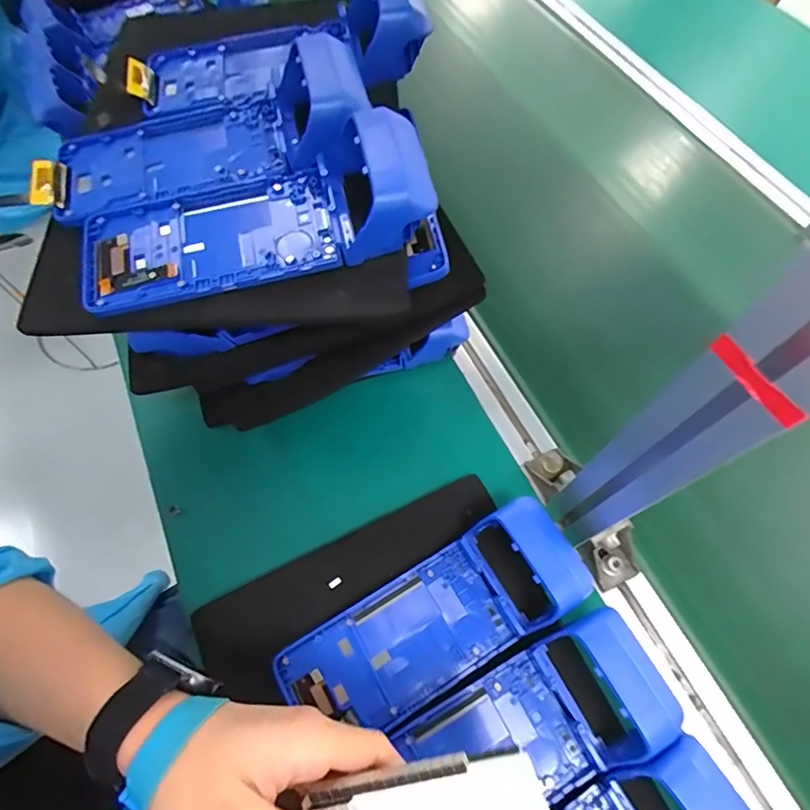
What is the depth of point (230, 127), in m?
0.32
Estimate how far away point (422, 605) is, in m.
0.33
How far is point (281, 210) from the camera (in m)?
0.27
